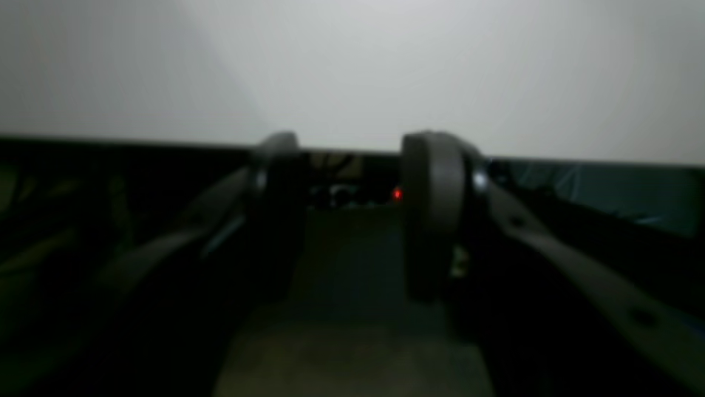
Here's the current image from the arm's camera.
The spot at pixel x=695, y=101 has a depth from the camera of 18.9 centimetres.
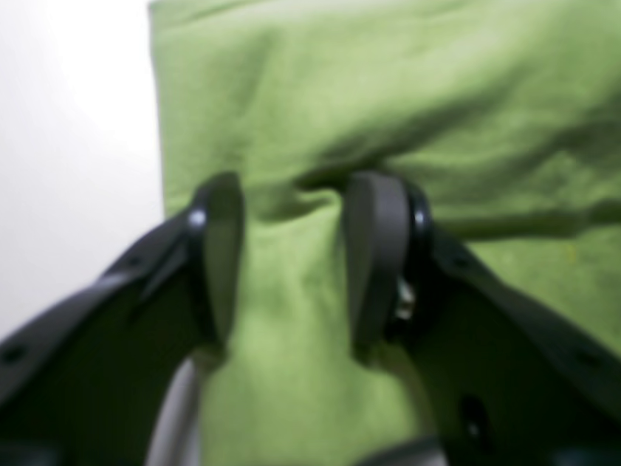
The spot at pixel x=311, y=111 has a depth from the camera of 11.3 centimetres.
